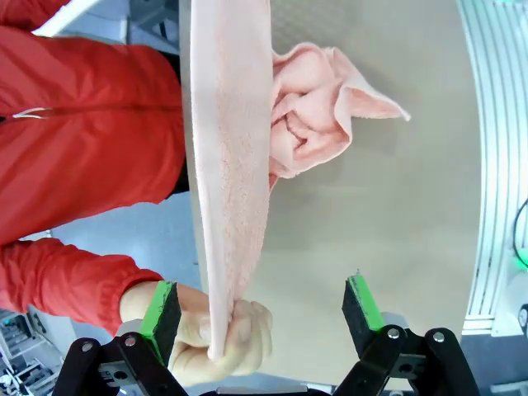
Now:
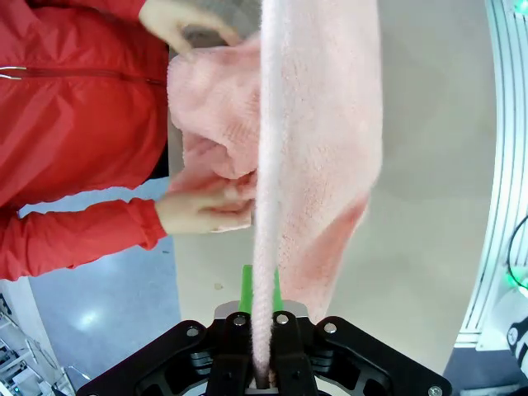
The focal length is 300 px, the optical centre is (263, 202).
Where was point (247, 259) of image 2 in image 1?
hidden
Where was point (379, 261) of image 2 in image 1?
[379, 253]
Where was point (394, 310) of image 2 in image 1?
[399, 298]
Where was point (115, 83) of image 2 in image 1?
[131, 114]
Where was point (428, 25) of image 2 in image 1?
[401, 27]
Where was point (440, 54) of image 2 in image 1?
[415, 53]
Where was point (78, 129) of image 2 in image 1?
[102, 156]
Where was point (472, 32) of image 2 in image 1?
[444, 27]
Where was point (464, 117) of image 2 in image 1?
[444, 109]
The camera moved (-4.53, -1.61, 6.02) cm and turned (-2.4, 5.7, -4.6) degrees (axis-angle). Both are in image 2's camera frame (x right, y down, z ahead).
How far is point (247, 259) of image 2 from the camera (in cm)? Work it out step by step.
Same point in image 1: hidden, so can't triangulate
Estimated depth ≈ 56.1 cm
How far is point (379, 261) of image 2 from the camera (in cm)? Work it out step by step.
Same point in image 1: (379, 253)
Lens distortion: too large to triangulate
Estimated depth ≈ 48.5 cm
